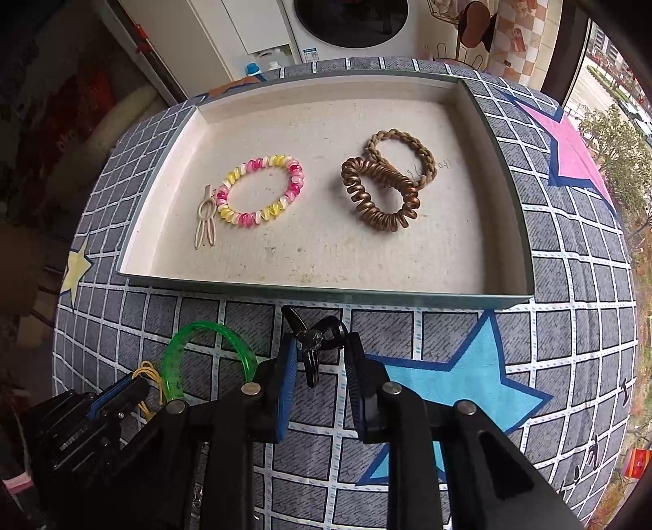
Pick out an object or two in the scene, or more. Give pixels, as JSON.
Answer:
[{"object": "front-loading washing machine", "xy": [350, 20]}]

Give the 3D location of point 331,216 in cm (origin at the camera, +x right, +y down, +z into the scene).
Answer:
(0.8, -4.1, 16.4)

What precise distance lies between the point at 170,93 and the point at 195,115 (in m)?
1.031

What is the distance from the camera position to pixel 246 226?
176 mm

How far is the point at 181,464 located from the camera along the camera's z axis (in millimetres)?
45

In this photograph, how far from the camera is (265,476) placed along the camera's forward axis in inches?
4.91

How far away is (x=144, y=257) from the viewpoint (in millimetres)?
183

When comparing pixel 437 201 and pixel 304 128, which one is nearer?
pixel 437 201

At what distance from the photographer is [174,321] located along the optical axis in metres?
0.171

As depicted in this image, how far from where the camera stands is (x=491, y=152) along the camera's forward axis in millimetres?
132

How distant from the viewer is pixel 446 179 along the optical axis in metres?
0.156

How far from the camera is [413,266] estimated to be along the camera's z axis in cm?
14.4

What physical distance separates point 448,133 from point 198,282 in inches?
8.85

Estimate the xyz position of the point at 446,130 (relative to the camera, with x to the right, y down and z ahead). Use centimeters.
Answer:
(11.0, -12.9, 17.0)

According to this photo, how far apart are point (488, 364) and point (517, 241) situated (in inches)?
2.97

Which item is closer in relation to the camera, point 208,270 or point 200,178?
point 208,270

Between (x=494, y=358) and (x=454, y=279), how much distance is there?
0.185 ft
